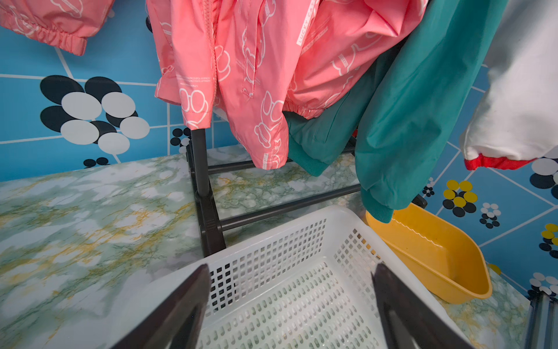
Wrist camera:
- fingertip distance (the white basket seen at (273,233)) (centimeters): 22
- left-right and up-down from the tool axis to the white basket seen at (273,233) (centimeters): left by 2 / down by 14
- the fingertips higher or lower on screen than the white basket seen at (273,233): lower
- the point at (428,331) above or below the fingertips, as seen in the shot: below
